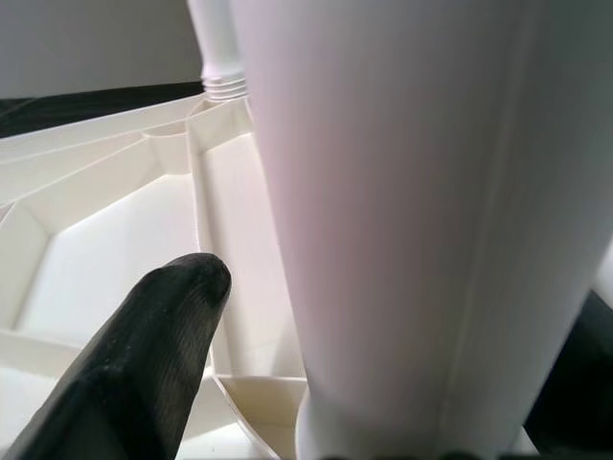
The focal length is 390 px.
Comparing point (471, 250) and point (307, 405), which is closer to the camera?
point (471, 250)

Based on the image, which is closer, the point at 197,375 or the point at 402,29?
the point at 402,29

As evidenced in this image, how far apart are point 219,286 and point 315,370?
30 millimetres

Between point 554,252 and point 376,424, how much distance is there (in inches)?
1.59

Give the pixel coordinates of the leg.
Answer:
(412,210)

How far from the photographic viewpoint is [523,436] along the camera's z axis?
0.067 meters

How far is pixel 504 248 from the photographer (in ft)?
0.167

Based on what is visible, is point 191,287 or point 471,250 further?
point 191,287

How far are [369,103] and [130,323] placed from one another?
0.167 feet

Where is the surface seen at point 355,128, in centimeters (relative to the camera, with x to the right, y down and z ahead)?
(0.6, -1.1, 4.5)

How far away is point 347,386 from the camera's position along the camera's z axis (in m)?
0.065

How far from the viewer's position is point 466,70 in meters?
0.041

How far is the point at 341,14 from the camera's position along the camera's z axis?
40 mm

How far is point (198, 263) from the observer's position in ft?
0.277

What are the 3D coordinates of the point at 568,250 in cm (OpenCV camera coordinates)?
(3.5, 0.4, 5.2)

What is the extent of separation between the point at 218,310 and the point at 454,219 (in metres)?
0.056

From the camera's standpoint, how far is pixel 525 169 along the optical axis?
4.5cm

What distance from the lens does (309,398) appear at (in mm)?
77
